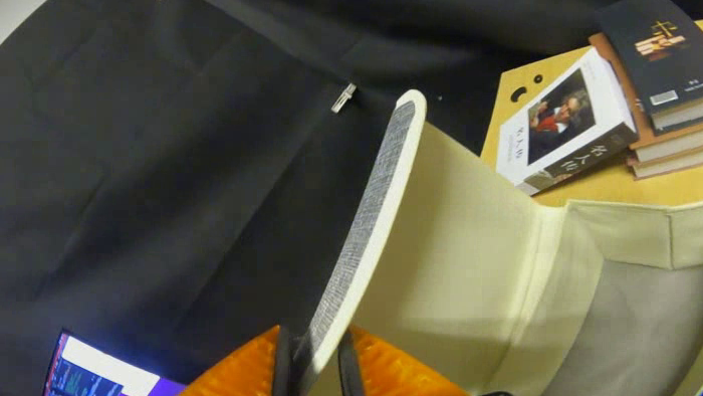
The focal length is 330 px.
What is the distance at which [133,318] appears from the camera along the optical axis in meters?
0.669

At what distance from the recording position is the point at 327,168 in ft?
2.893

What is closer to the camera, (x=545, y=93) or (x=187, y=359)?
(x=545, y=93)

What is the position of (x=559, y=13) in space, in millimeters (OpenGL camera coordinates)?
(460, 437, -482)

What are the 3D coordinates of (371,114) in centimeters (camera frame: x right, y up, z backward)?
(6.1, 28.0, -93.5)

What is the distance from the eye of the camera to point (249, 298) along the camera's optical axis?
2.580 ft

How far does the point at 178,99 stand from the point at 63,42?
1.677ft

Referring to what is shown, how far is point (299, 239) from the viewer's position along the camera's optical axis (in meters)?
0.843

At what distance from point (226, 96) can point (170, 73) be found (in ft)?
0.612

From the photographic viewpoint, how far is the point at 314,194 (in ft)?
2.839

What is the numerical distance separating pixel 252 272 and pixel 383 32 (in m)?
0.788

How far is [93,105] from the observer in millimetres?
661

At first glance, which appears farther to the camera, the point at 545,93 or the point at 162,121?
the point at 162,121

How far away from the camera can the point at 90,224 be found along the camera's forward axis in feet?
2.131

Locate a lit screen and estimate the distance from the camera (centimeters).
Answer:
(94, 393), 48.5 centimeters

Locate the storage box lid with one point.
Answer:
[366, 220]

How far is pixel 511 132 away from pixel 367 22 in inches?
19.44

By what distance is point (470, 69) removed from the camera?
2.465 ft
